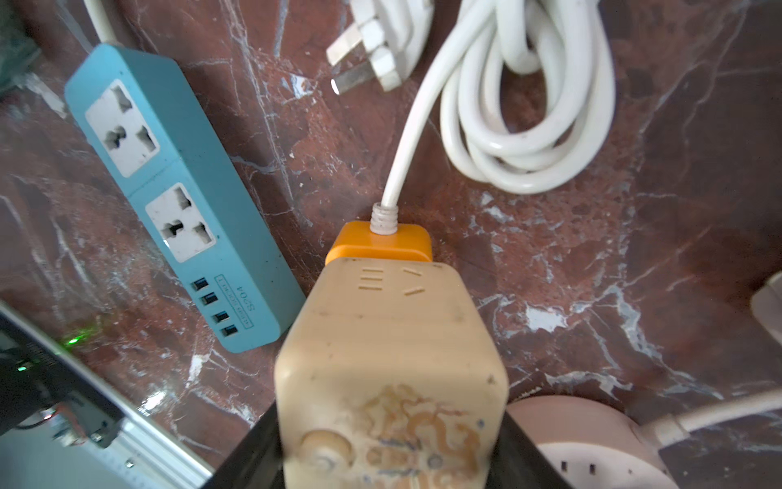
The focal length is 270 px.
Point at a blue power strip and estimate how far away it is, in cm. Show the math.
Position in the image: (169, 190)
Edge pixels: (140, 219), (232, 166)
Size in the image = √((232 - 140)² + (219 - 166)²) = 106 px
Real size ≈ 5.7 cm
Distance from the camera = focal length × real size / size in the image = 270 × 5.7 / 106 = 14.5 cm
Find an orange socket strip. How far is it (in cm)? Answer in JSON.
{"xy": [380, 243], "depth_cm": 11.7}
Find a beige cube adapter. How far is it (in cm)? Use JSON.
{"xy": [389, 359], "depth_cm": 6.0}
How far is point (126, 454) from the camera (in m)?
0.316
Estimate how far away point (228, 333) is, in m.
0.173
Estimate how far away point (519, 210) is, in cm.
13.5
